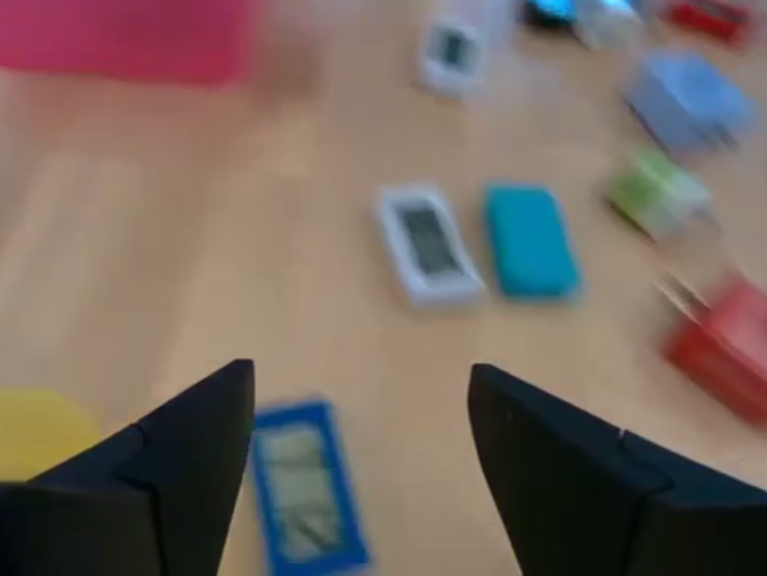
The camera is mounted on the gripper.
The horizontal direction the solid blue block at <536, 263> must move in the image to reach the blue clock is left.
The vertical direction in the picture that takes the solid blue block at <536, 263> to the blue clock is down.
